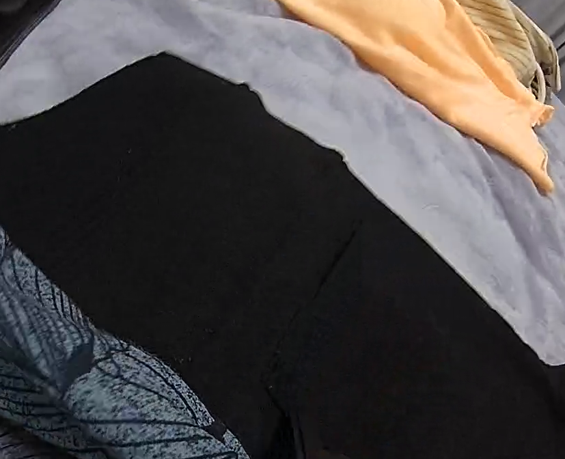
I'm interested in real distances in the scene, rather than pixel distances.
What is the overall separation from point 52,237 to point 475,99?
0.48 metres

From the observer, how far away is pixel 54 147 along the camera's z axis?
124mm

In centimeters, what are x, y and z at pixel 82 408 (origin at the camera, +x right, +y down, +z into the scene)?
(-3.8, 3.3, 6.9)

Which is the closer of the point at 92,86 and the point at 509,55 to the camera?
the point at 92,86

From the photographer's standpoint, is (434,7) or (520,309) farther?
(434,7)

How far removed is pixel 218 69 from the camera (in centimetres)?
24.3

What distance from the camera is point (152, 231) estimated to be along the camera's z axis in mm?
125

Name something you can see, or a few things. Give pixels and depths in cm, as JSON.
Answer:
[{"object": "pants", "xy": [253, 272], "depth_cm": 13.7}]

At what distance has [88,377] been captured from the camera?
0.07 metres

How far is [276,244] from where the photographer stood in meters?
0.15

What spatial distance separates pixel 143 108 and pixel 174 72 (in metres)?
0.04

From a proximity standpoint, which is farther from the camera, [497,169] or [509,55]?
[509,55]

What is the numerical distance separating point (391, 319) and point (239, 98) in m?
0.12

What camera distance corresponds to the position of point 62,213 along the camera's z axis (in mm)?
113

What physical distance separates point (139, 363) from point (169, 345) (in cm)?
2.8

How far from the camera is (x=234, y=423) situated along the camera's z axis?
108mm

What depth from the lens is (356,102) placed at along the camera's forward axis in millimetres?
313

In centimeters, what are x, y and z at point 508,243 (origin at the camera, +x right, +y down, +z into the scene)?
(19.0, 0.4, 32.1)
